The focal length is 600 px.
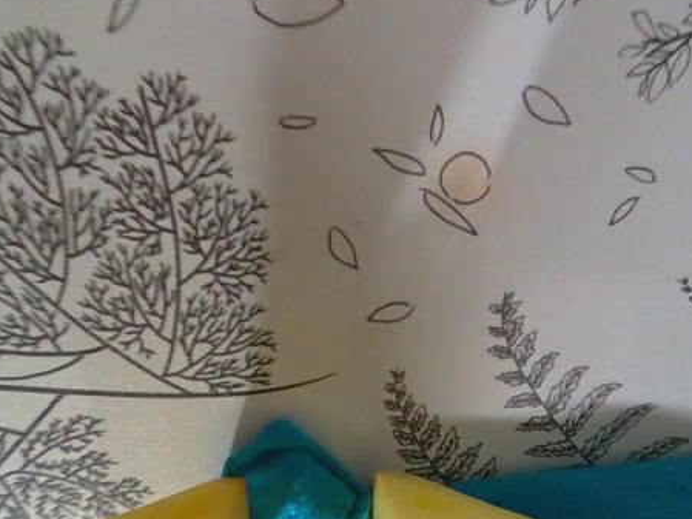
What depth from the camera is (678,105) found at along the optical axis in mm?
87

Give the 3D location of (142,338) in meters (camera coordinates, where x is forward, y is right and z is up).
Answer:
(0.084, -0.029, -0.011)

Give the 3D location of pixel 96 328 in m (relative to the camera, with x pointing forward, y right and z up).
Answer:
(0.082, -0.035, -0.010)

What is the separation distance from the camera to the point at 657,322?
9.6 centimetres

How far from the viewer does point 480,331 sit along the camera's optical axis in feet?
0.301

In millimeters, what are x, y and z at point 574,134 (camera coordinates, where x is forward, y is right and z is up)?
(86, 31, 17)

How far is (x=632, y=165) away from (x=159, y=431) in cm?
7.9

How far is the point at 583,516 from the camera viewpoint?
0.098 m

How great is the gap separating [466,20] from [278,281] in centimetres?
4.2

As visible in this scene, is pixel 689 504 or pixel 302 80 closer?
pixel 302 80

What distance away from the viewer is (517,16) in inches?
3.17

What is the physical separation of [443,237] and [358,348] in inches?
0.80

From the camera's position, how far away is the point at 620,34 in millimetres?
83

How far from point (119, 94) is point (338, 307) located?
1.62 inches

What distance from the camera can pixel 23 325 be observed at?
8.0 cm

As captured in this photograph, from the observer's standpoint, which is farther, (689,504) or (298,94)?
(689,504)

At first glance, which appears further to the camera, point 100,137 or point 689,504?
point 689,504

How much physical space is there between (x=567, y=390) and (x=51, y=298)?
0.260 ft

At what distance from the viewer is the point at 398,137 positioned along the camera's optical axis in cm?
8.2

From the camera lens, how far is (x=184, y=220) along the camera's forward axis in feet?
0.263
